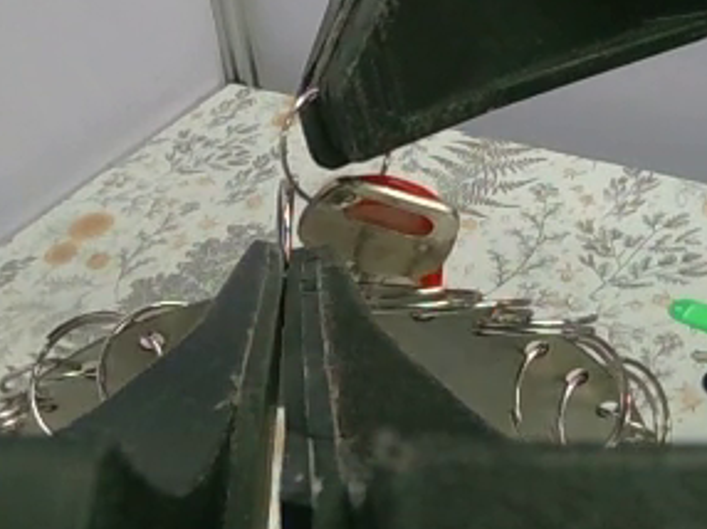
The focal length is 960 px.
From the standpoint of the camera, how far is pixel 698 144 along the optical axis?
2.669ft

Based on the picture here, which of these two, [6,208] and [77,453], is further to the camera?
[6,208]

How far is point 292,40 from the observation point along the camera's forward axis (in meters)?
0.99

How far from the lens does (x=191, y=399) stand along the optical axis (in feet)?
0.29

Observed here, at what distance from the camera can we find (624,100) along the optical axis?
0.83m

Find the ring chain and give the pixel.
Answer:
(547,372)

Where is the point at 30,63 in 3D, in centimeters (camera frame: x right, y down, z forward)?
(-28.5, -17.7, 82.0)

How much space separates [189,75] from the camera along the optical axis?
3.256ft

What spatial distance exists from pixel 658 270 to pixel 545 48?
563 millimetres

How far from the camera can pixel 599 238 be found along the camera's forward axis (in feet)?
2.39

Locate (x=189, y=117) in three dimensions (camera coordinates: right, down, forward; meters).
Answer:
(-0.167, -0.150, 0.959)

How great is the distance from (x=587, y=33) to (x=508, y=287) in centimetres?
53.6

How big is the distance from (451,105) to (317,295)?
46 millimetres

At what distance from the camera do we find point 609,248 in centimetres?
71.6

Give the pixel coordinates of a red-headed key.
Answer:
(386, 218)

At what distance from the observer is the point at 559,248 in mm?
723

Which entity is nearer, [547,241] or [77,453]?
[77,453]

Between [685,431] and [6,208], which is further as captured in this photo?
[6,208]

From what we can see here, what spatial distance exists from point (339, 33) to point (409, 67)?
0.46 inches
